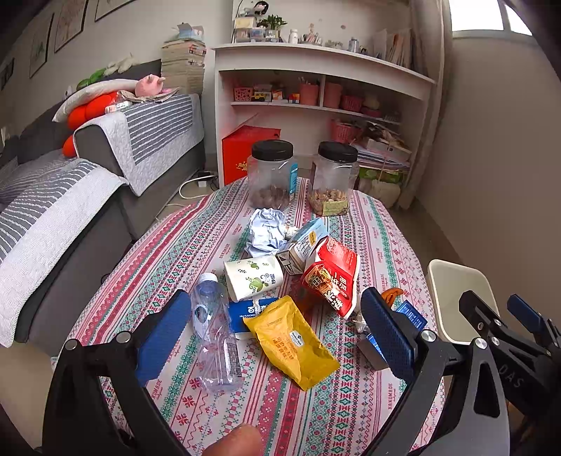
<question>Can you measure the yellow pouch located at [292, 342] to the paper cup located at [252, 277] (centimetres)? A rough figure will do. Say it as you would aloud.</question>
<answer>eleven centimetres</answer>
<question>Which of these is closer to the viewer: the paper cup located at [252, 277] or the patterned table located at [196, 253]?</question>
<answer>the paper cup</answer>
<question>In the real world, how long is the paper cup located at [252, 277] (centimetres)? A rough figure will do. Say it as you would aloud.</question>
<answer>eight centimetres</answer>
